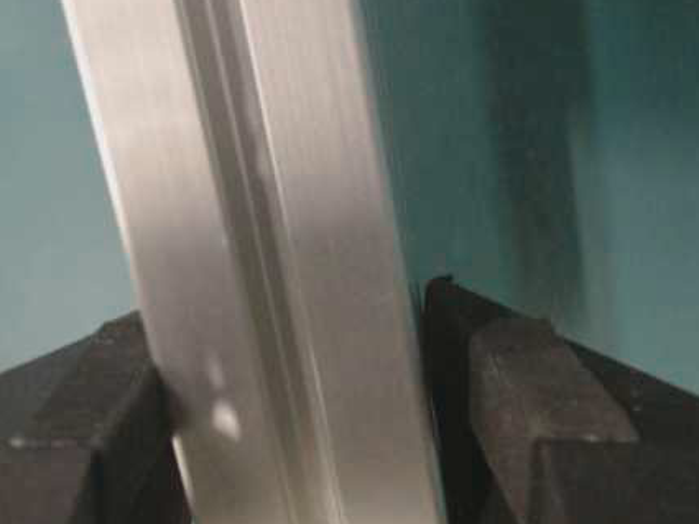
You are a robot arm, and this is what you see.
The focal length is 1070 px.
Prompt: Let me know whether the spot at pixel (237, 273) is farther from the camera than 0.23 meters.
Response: No

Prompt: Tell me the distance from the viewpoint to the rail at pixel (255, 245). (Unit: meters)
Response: 0.12 meters

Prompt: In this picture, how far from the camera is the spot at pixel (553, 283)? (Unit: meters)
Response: 0.21 meters

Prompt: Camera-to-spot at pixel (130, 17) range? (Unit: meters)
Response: 0.11 meters

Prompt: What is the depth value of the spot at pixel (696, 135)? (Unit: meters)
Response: 0.20 meters

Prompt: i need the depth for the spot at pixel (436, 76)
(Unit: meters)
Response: 0.20 meters

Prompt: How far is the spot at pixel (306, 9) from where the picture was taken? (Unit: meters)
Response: 0.11 meters

